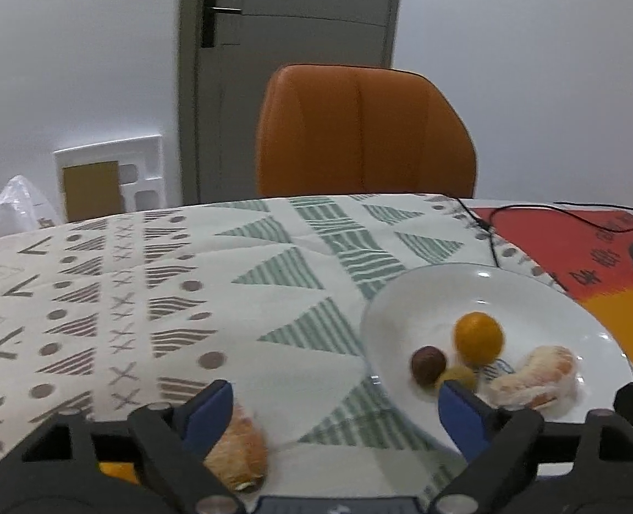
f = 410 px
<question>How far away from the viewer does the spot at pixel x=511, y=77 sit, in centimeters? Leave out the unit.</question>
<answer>102</answer>
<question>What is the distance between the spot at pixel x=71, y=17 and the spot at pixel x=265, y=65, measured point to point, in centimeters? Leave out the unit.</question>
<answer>82</answer>
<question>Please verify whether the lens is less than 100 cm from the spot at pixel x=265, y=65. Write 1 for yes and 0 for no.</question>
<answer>0</answer>
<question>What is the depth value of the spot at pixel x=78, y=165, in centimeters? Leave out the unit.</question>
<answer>140</answer>
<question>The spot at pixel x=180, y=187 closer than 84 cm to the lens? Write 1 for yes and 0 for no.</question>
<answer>0</answer>
